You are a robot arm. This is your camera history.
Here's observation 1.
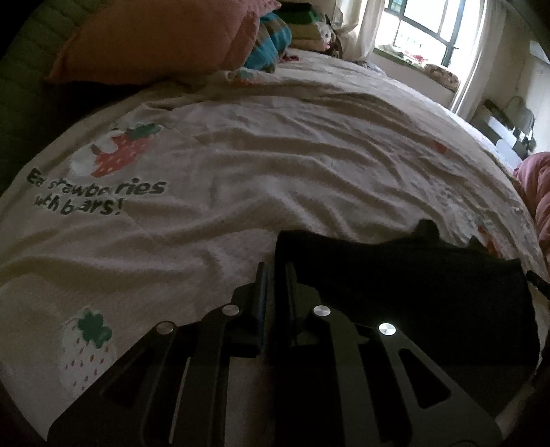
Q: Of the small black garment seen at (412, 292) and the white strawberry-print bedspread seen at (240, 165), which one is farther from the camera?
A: the white strawberry-print bedspread
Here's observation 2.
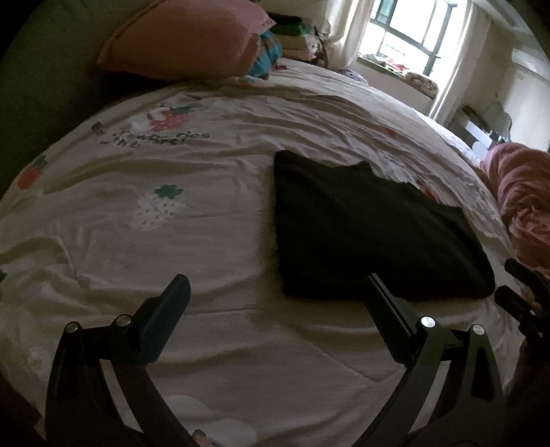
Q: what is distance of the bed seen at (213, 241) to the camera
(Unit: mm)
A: 205 mm
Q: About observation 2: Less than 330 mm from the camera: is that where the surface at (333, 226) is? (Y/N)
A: Y
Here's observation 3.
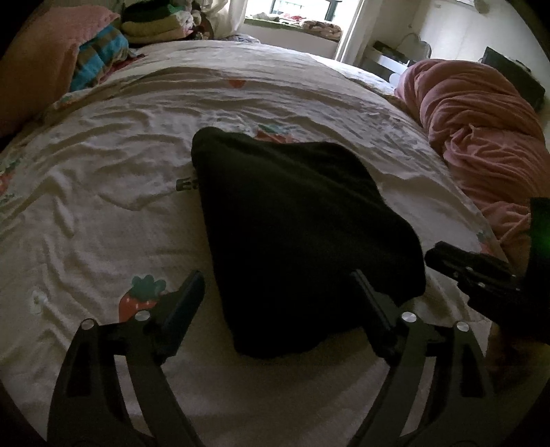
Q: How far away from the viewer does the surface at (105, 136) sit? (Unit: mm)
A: 248 mm
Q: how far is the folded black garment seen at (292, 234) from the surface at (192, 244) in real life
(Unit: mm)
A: 98 mm
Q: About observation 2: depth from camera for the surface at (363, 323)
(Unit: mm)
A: 172 mm
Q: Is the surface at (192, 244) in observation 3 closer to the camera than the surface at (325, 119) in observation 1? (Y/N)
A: Y
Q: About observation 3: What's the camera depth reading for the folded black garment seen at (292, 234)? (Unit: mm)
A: 145 mm
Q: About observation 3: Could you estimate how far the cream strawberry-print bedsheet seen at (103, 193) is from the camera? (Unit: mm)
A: 195 mm
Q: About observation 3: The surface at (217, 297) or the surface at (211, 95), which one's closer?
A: the surface at (217, 297)
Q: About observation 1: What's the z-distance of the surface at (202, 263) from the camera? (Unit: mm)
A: 144 mm
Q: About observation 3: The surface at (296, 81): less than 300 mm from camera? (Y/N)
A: N
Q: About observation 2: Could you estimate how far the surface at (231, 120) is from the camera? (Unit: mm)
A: 379 mm
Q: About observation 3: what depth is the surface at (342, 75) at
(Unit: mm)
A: 877 mm
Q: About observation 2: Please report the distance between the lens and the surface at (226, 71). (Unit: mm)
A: 453 mm
